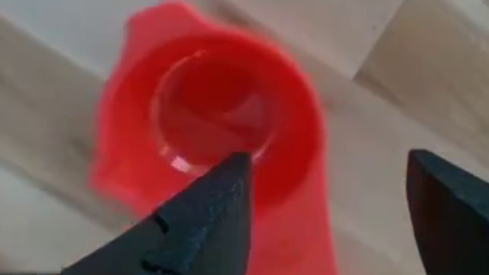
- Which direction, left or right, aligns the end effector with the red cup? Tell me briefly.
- With respect to the fingers, the red cup is located on the left.
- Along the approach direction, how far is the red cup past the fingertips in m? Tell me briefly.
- The gripper's remaining advance to be level with the red cup is 0.04 metres.
